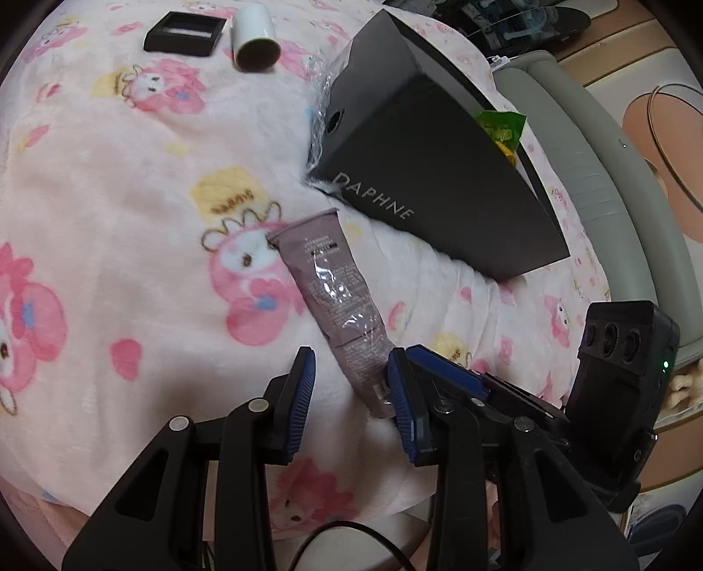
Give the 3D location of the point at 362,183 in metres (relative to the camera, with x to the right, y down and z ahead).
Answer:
(0.009, -0.072, 0.179)

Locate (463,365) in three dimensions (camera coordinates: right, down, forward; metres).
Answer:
(0.091, 0.063, 0.194)

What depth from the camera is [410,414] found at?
0.076 m

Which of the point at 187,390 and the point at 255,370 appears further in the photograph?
the point at 255,370

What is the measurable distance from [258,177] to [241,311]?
0.079 metres

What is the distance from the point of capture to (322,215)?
0.526 ft

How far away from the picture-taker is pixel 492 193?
174 mm

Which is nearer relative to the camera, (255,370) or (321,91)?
(255,370)

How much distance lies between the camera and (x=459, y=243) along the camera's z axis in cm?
24.2

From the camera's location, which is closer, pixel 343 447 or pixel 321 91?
pixel 343 447

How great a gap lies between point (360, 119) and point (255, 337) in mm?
131

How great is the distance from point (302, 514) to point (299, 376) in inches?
3.80

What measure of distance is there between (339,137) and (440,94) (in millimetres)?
68

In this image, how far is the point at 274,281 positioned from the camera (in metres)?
0.135

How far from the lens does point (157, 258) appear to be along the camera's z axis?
0.100 m

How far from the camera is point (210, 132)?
131mm

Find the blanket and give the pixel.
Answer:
(110,197)

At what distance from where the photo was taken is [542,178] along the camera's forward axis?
0.565 m
